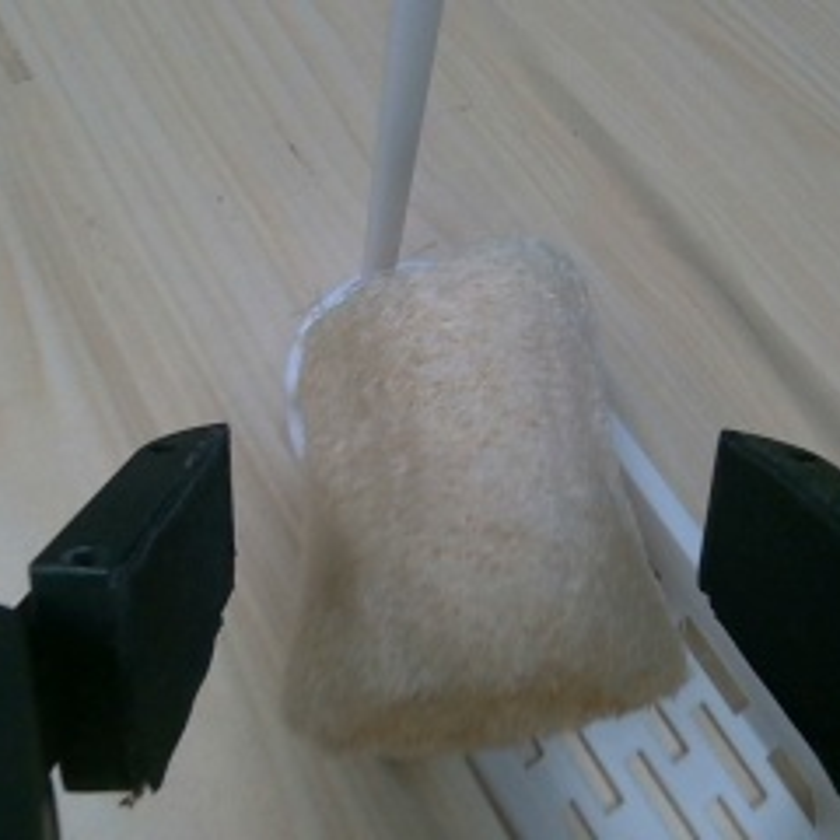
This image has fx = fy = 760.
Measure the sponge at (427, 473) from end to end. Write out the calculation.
Actual span ≈ 7.5 cm
Edges: (375, 279), (499, 738)
Span in the image = √((499 − 375)² + (738 − 279)²) = 475 px
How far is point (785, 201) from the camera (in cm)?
23.0
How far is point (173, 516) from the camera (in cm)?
7.6
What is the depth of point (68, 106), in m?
0.214
